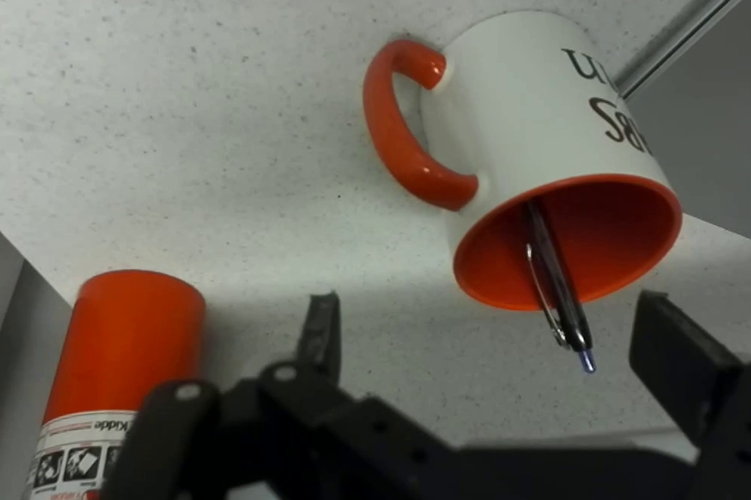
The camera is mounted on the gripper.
* **true width of the mug at x=533, y=101:** 8.1cm
* **the mug at x=533, y=101 length estimate:** 12.3cm
* **distance camera to the mug at x=533, y=101:** 19.6cm
